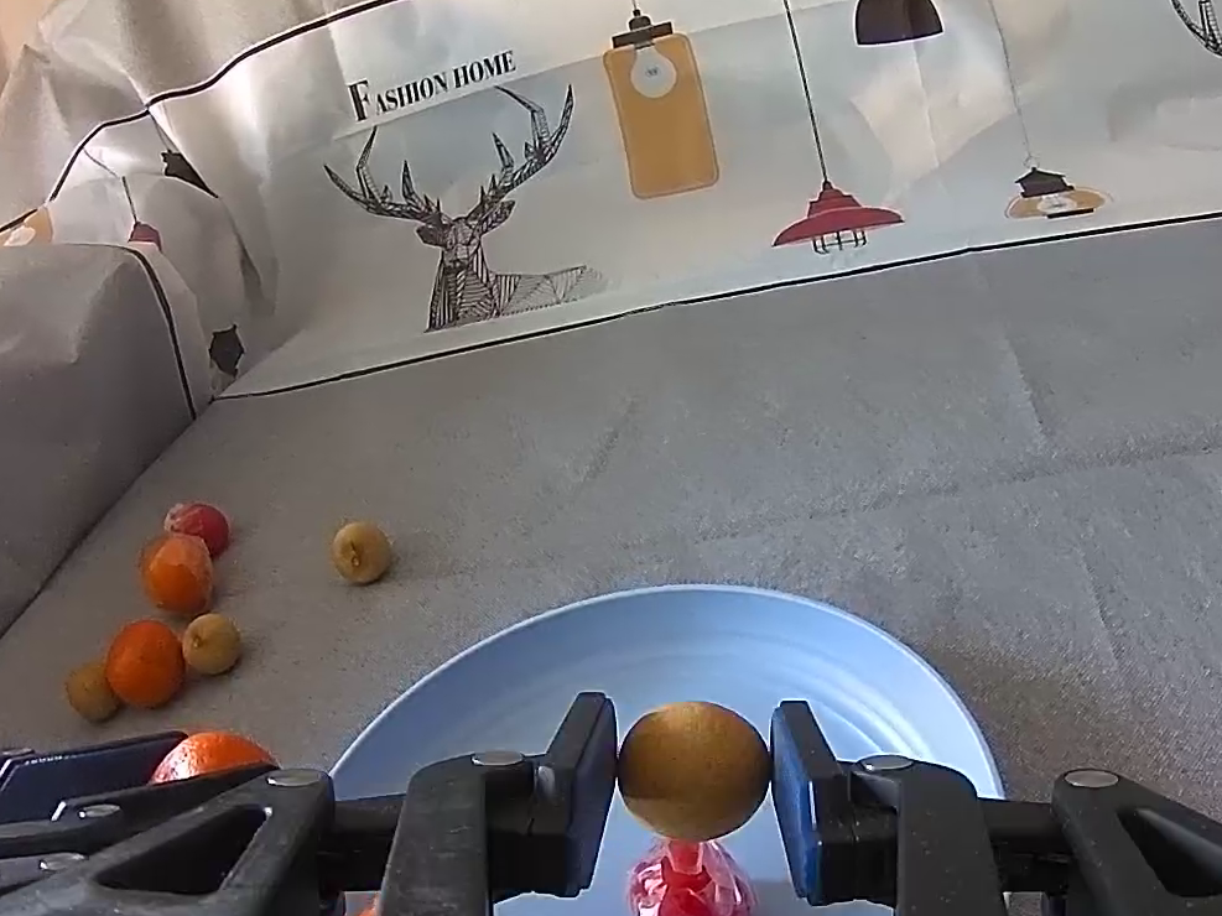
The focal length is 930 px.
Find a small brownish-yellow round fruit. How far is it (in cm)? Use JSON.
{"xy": [692, 758], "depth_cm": 12.8}
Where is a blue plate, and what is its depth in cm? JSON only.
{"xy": [748, 652], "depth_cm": 28.7}
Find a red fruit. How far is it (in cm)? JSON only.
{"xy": [191, 518], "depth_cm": 42.6}
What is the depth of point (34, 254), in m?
0.474
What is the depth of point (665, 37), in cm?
56.5
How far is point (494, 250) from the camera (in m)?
0.616
